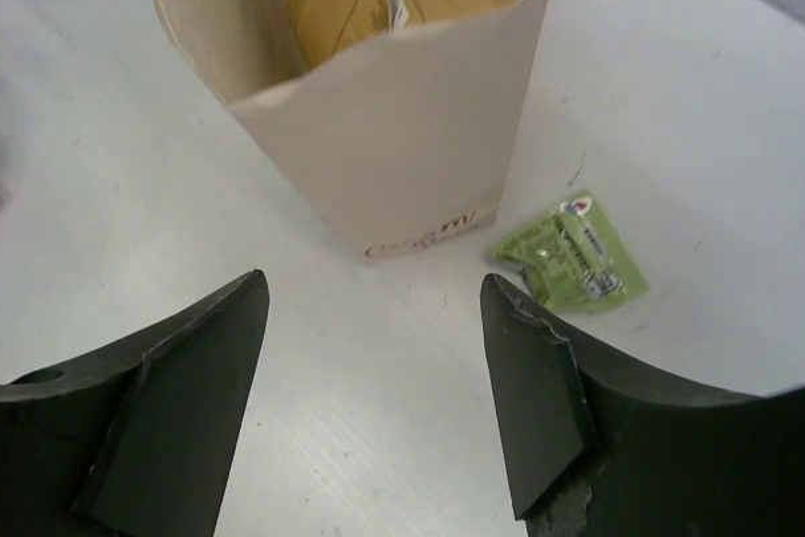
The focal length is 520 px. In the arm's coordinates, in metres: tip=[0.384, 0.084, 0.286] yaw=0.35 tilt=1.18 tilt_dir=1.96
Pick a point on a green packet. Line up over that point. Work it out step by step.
Green packet: at (576, 263)
Going straight down, the gripper lands at: (420, 348)
Gap right in the image ≈ 0.121 m
Gap up in the image ≈ 0.064 m
Image right, in the arm's axes = (cos(yaw), sin(yaw)) = (cos(0.35), sin(0.35)) = (0.939, 0.343)
Image up, in the arm's axes = (-sin(yaw), cos(yaw)) = (-0.343, 0.939)
Move = gap right × image right + gap up × image up = 0.121 × (0.939, 0.343) + 0.064 × (-0.343, 0.939) = (0.092, 0.102) m
New position = tip + move = (0.384, 0.084) + (0.092, 0.102) = (0.476, 0.186) m
Distance to move = √(0.092² + 0.102²) = 0.137 m
Lined up before the move (within 0.02 m)? 0.137 ≥ 0.02, so no
